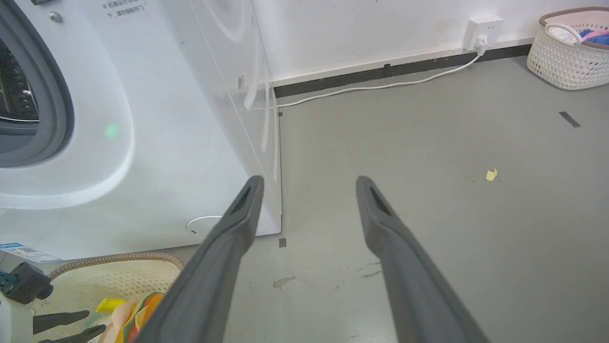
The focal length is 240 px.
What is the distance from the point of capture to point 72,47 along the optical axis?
0.20m

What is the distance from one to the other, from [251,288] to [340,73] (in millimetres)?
676

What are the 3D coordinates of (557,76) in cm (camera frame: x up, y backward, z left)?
(27.7, -65.4, -76.4)

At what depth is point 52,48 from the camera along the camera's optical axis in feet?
0.65

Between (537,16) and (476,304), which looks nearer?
(476,304)

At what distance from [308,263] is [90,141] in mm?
407

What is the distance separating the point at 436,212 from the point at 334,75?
523 mm

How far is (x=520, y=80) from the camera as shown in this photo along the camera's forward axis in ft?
2.33

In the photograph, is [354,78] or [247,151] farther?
[354,78]

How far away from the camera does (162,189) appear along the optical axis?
33.9cm

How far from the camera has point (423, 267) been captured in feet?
0.22

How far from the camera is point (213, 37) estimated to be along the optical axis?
0.26 metres

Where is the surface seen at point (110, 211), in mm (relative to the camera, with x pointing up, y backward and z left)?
(-70, -372, 315)

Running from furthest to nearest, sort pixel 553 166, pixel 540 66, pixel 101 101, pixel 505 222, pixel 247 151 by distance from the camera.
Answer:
pixel 540 66, pixel 553 166, pixel 505 222, pixel 247 151, pixel 101 101

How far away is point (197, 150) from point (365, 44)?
2.127 feet

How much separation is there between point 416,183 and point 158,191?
52.5 cm

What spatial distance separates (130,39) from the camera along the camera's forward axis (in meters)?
0.18

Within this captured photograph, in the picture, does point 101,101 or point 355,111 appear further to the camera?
point 355,111

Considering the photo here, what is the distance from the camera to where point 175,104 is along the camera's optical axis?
0.23 meters

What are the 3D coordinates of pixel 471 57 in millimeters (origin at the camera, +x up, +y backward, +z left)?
(367, -749, -557)

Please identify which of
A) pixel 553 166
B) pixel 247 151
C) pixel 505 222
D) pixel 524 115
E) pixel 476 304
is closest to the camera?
pixel 247 151

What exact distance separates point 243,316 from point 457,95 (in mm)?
814

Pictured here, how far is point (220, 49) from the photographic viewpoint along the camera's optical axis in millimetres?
281
